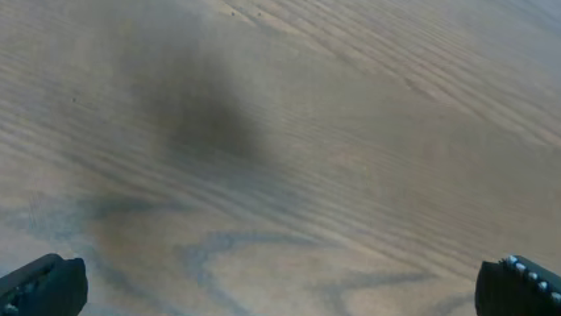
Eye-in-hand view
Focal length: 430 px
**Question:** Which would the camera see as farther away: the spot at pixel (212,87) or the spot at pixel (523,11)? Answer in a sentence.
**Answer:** It would be the spot at pixel (523,11).

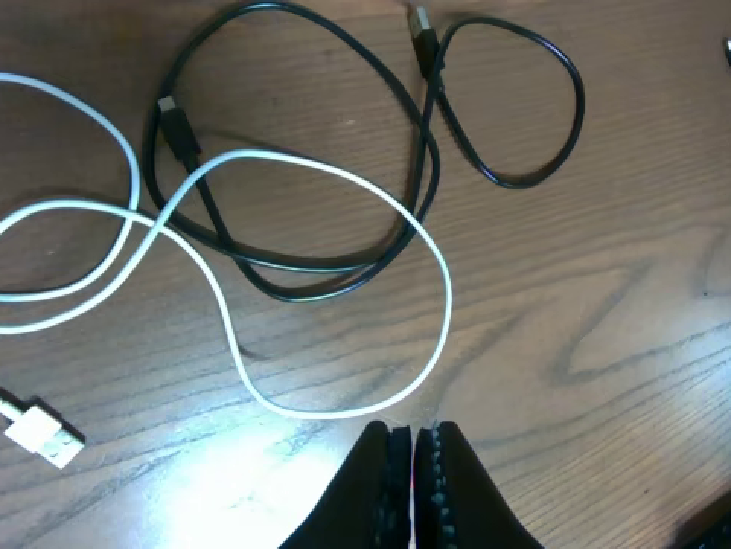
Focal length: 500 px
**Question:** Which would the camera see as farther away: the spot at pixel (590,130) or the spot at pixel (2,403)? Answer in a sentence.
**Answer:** It would be the spot at pixel (590,130).

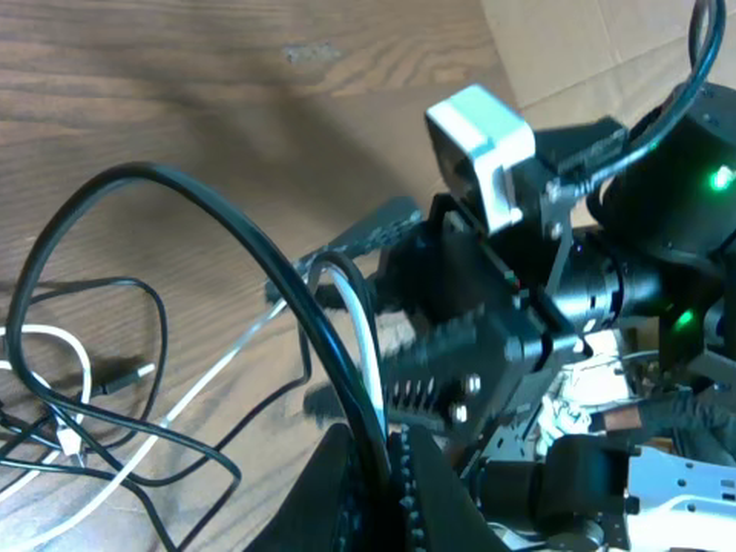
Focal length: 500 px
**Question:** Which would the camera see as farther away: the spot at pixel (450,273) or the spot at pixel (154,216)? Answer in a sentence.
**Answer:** It would be the spot at pixel (154,216).

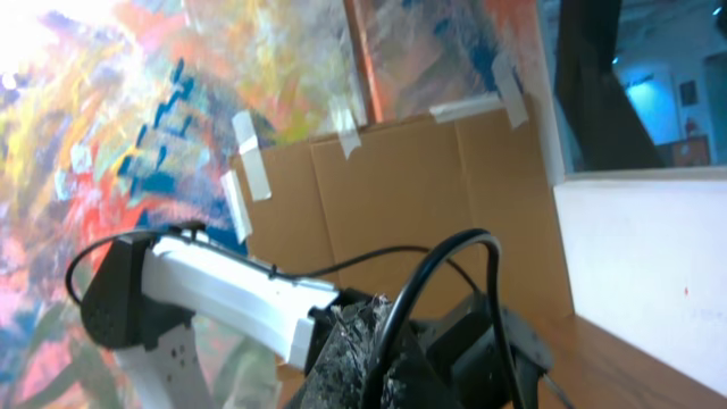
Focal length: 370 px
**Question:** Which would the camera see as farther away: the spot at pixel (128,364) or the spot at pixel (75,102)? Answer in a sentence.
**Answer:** It would be the spot at pixel (75,102).

